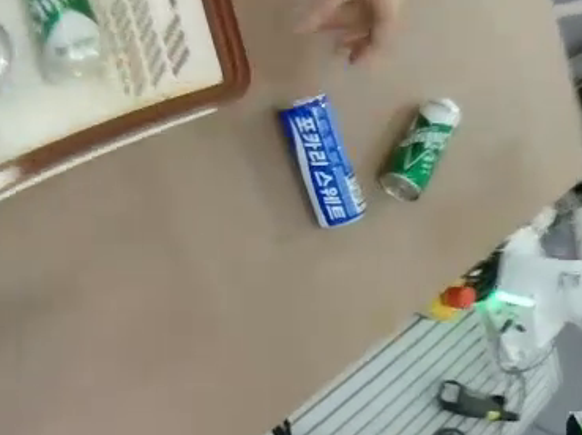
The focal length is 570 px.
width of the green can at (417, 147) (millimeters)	52
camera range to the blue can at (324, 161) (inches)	22
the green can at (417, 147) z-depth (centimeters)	65
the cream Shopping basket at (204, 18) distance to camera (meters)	0.30
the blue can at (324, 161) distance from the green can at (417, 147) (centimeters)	14
